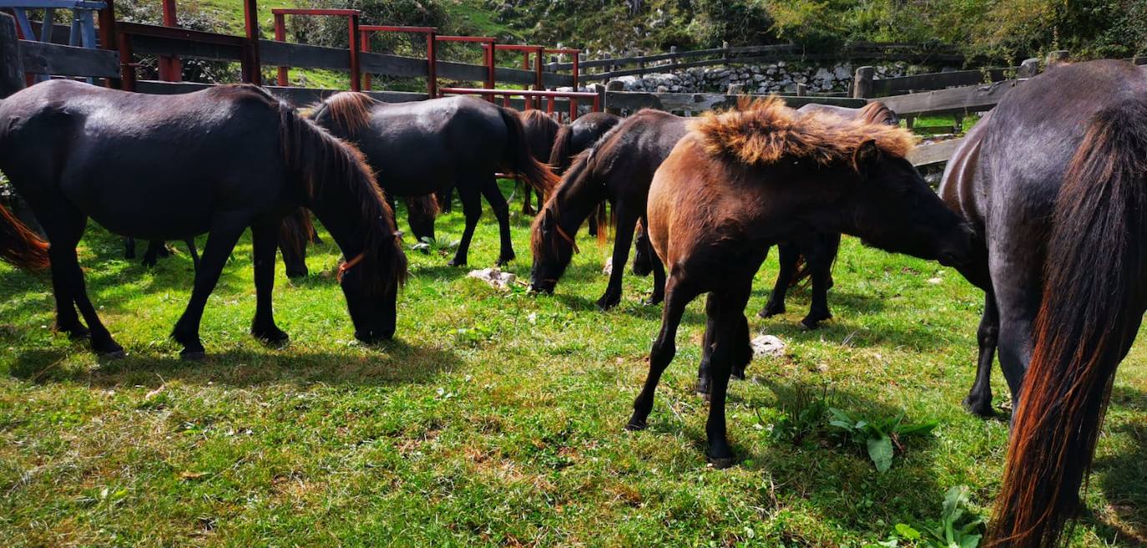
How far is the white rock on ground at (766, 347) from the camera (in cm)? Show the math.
Edge pixels: (751, 345), (786, 346)
Physical size ≈ 29.5 cm
Size in the image = √((786 − 751)² + (346 − 345)²) = 35 px
Focal length ≈ 670 px
Distance = focal length × physical size ÷ size in the image = 670 × 29.5 ÷ 35 = 564.7 cm
